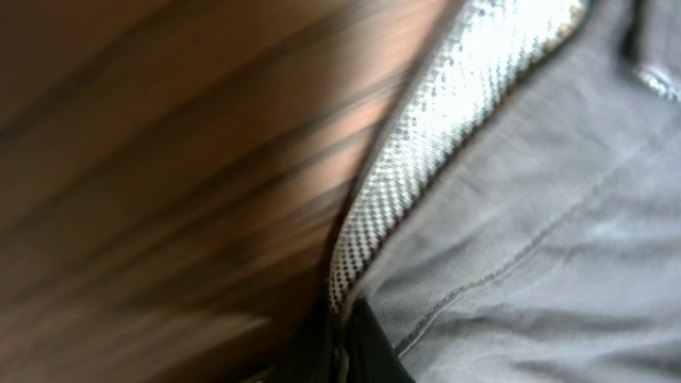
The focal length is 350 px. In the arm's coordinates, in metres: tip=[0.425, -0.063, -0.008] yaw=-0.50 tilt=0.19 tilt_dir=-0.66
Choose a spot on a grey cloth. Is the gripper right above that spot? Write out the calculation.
Grey cloth: at (518, 285)
Where the gripper would land: (336, 309)
Gap right in the picture ~ 0.057 m
Gap up in the picture ~ 0.000 m
Picture right, in the arm's axes = (cos(yaw), sin(yaw)) = (cos(-0.50), sin(-0.50)) = (0.878, -0.479)
Picture up, in the arm's axes = (-sin(yaw), cos(yaw)) = (0.479, 0.878)
Move = gap right * picture right + gap up * picture up = 0.057 * (0.878, -0.479) + 0.000 * (0.479, 0.878) = (0.050, -0.027) m
Target = tip + move = (0.425, -0.063) + (0.050, -0.027) = (0.475, -0.090) m
Distance to move = sqrt(0.050**2 + (-0.027)**2) = 0.057 m
Lined up (within 0.02 m)? 0.057 >= 0.02, so no
